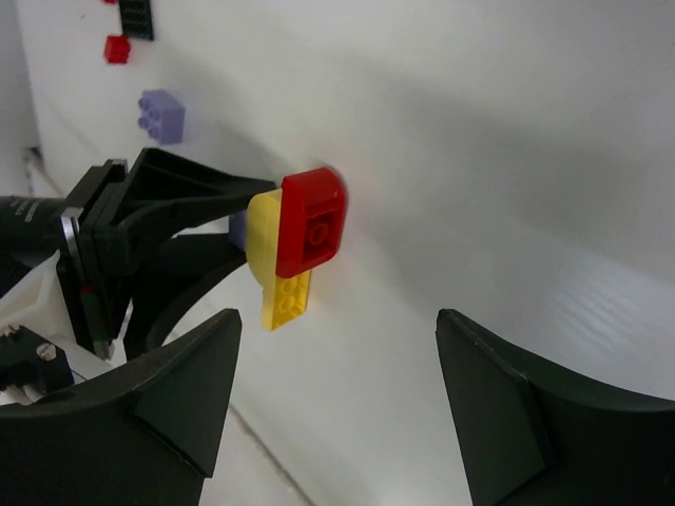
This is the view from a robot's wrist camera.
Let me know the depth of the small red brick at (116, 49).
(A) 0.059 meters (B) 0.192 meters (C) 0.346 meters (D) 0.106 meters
(C) 0.346 meters
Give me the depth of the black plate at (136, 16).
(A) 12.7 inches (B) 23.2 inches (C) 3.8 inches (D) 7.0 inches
(A) 12.7 inches
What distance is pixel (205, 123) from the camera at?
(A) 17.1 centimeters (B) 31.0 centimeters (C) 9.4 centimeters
(B) 31.0 centimeters
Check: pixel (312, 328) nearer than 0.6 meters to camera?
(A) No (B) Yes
(B) Yes
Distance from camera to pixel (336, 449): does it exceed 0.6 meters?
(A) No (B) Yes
(A) No
